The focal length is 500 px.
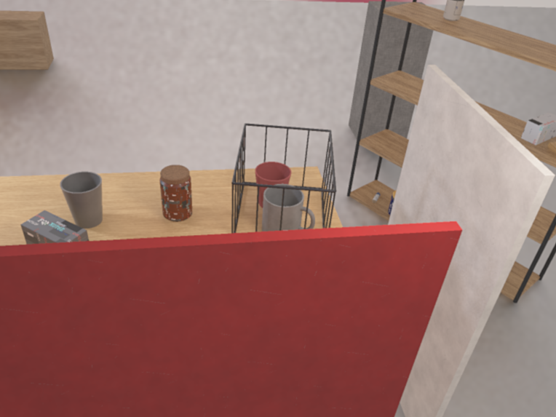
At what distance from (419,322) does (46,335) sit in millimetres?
553

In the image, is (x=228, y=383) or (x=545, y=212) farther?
(x=545, y=212)

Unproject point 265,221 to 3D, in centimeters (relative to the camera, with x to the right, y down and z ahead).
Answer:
(-2.7, 3.0, 113.9)

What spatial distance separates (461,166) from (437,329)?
44.3 centimetres

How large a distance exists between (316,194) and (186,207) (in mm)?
345

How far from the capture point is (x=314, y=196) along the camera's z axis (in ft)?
4.277

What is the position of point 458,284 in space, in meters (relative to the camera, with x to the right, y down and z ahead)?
(0.432, 0.182, 1.199)

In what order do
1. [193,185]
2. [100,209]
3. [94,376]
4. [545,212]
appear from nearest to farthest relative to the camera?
[94,376], [100,209], [193,185], [545,212]

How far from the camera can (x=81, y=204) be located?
1093 millimetres

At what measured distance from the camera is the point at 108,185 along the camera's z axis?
50.64 inches

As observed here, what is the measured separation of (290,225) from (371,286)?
418mm

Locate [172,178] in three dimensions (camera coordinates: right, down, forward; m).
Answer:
(-0.232, -0.066, 1.114)

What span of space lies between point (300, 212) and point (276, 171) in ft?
0.560

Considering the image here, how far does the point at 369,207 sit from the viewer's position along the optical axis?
7.927 feet

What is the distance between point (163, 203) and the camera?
1.161 metres

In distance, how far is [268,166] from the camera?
1248 millimetres

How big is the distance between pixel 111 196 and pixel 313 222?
20.04 inches

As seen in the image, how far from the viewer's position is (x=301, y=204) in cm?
111.5

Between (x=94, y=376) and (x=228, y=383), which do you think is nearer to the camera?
(x=94, y=376)

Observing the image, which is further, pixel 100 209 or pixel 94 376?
pixel 100 209

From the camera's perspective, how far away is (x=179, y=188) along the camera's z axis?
1.125 meters

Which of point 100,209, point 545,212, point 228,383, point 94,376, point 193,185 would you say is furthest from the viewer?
point 545,212

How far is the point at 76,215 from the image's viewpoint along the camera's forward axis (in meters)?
1.119
